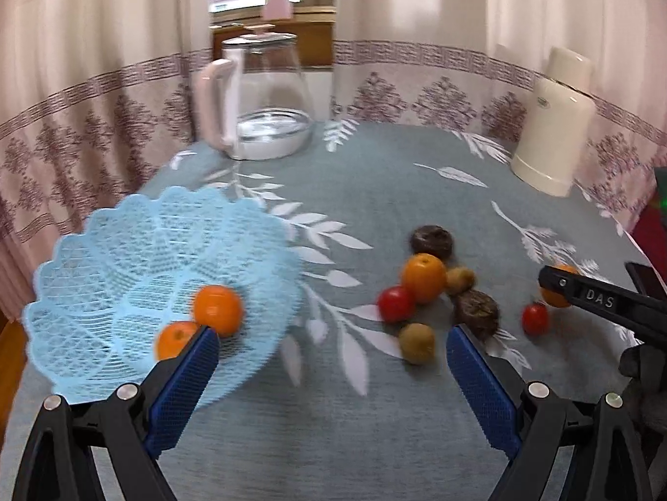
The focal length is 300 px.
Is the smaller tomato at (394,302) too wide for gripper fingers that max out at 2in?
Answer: No.
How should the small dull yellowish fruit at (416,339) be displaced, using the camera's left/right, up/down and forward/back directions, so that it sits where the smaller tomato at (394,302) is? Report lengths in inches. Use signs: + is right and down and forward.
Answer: [-0.4, -0.8, 1.0]
